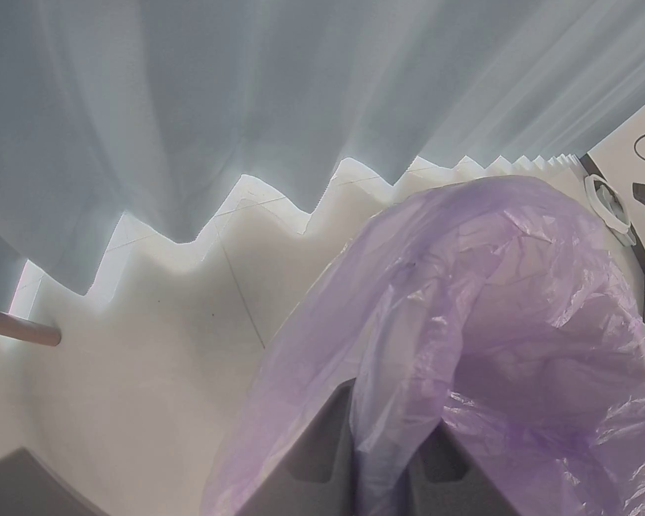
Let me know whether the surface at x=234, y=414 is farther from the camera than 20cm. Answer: Yes
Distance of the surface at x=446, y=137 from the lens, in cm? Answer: ~52cm
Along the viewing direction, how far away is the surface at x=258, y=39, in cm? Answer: ~23cm
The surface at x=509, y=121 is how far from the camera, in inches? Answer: ~20in
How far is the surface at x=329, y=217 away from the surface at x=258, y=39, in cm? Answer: ~33cm
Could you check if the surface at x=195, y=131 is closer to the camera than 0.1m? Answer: No
